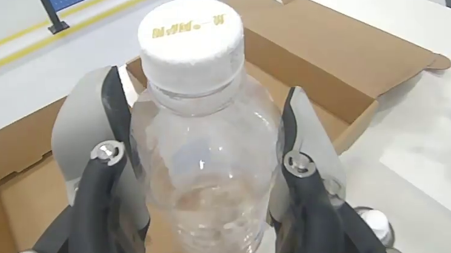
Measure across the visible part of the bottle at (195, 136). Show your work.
Real size ≈ 5.5 cm
Edges: (130, 133), (277, 141)
Size in the image = √((277 - 130)² + (141 - 133)²) = 147 px
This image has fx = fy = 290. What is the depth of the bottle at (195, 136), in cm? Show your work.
Depth = focal length · real size / size in the image = 290 · 5.5 / 147 = 10.9 cm
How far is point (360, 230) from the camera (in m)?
0.079
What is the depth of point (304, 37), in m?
0.517
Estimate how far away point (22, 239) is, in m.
0.349
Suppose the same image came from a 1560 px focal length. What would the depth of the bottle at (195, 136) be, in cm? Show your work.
Depth = focal length · real size / size in the image = 1560 · 5.5 / 147 = 58.4 cm
